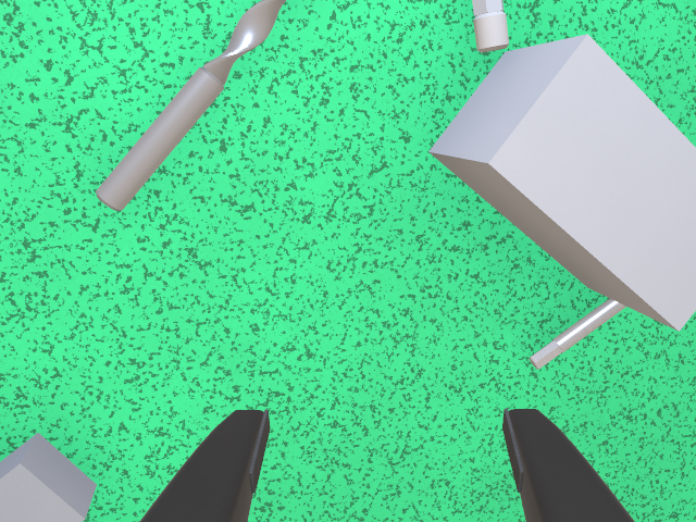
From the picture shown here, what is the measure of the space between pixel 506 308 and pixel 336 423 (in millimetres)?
67

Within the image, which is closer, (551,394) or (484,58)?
(484,58)

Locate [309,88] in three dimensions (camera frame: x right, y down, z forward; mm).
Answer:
(-11, -49, 180)

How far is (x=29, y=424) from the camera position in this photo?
0.187 meters

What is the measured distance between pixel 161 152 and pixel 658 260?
0.437 ft

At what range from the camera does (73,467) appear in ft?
0.625

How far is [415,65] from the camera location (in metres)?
0.184

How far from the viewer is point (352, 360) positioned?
201 millimetres

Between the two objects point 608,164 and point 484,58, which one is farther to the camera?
point 484,58

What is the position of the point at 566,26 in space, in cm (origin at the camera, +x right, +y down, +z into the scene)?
(6.6, -7.1, 19.0)

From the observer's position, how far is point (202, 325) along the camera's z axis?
0.623ft

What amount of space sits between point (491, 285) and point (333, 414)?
0.066 metres

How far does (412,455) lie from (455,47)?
13.2 centimetres

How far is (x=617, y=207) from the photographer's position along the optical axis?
6.15 inches

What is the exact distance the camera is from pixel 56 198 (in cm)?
17.5

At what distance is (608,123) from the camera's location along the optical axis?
151mm
